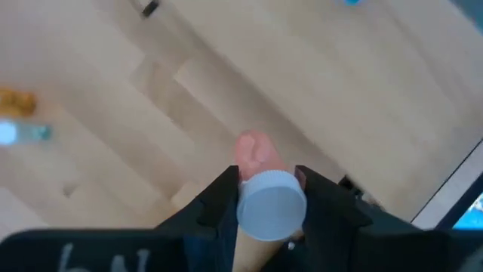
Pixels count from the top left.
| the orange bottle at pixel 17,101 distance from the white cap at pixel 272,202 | 41 cm |
